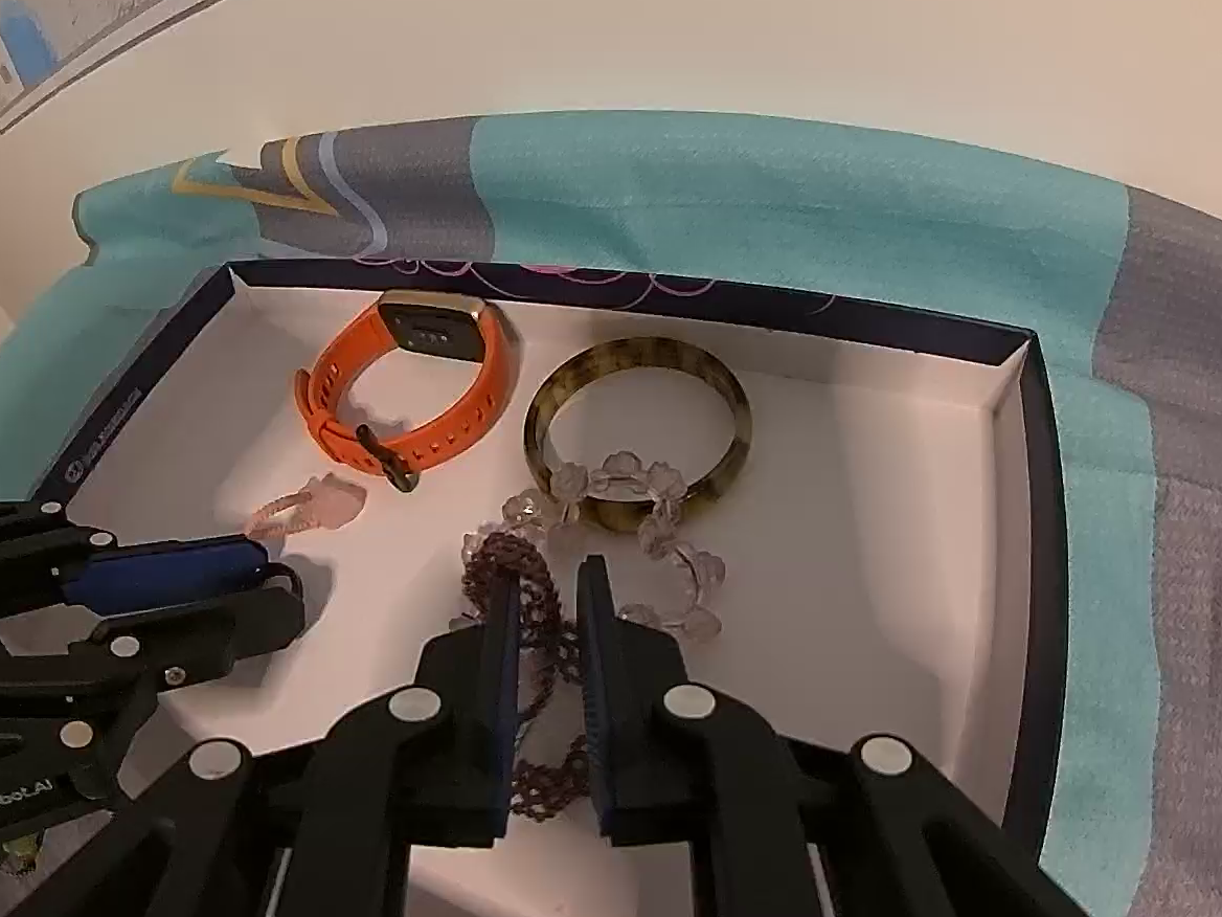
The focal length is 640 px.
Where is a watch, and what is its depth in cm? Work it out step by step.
Location: (417, 320)
Edge pixels: (328, 455), (495, 310)
Apparent size = sqrt((495 - 328)^2 + (455 - 310)^2) = 221 px
True size: about 6.6 cm
Distance from the camera = focal length * true size / apparent size = 640 * 6.6 / 221 = 19.1 cm
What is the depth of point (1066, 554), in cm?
9.3
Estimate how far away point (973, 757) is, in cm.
9.9
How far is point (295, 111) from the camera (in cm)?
29.4
